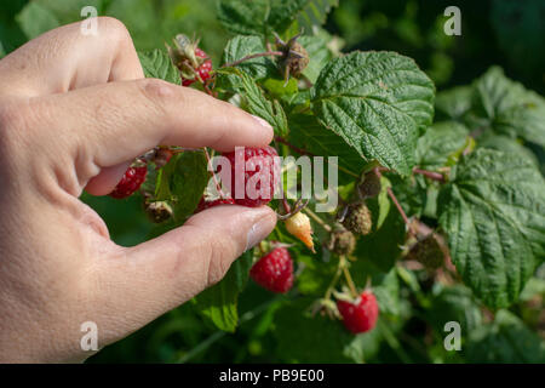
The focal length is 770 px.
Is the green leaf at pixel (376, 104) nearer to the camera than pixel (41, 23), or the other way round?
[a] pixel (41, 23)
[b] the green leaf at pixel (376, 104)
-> b
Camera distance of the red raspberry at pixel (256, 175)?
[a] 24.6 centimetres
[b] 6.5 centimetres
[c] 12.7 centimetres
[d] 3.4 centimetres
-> a
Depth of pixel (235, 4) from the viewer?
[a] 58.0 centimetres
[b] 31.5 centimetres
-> b
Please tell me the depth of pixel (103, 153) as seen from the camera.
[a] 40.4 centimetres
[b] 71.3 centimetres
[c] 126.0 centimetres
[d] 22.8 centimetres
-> d
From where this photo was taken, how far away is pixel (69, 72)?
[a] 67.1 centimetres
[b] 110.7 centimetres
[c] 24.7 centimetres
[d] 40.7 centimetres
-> c
